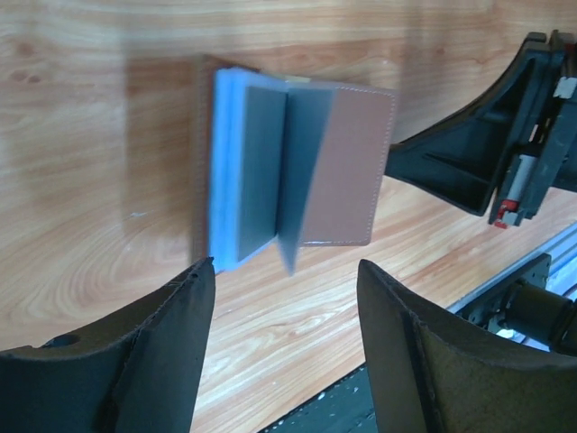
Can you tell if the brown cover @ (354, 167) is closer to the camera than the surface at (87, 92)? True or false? false
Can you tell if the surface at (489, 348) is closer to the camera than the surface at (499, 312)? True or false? true
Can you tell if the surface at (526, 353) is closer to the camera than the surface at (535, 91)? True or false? true
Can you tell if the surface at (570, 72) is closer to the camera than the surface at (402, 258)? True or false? true
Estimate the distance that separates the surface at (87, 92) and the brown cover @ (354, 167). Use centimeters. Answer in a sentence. Measured in 3D, the distance from the surface at (87, 92) to the brown cover @ (354, 167) is 15.3 centimeters.
